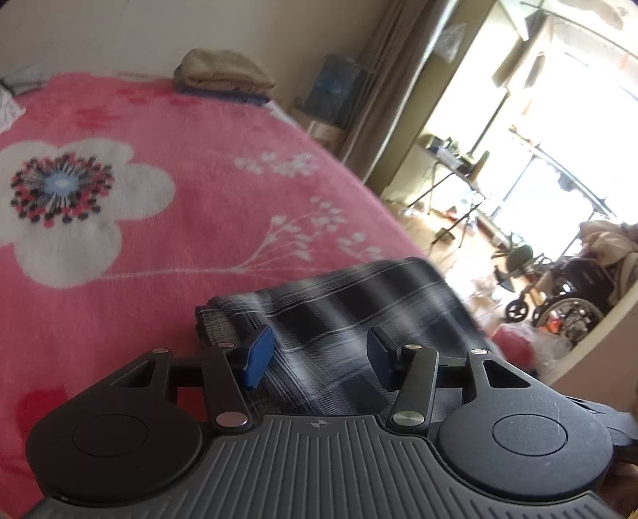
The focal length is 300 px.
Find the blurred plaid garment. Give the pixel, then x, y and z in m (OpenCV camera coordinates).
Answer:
(339,304), at (0.015, 0.032, 0.229)

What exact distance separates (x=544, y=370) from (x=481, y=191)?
1128 millimetres

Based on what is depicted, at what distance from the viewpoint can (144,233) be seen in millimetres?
223

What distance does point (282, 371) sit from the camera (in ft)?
0.51

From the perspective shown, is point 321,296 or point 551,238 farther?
point 551,238

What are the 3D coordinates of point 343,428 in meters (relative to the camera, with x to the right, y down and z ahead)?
(0.006, 0.039, 0.062)

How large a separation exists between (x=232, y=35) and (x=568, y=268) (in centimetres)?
221.4

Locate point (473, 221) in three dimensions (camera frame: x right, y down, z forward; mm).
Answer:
(1460, -390, 2565)

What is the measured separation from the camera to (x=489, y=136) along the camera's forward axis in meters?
2.04

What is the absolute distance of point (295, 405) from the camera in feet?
0.46

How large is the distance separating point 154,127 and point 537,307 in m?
2.09

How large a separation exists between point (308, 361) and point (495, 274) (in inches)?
78.81

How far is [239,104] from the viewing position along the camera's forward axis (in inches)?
24.31

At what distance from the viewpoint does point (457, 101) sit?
1.66 metres

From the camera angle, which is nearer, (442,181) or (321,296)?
(321,296)

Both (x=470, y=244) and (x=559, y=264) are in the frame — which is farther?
(x=470, y=244)

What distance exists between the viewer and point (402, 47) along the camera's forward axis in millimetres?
1298

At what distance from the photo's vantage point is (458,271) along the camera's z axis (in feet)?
6.01

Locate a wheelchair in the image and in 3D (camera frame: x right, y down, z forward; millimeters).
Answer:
[566, 296], at (1371, 187, 1233)
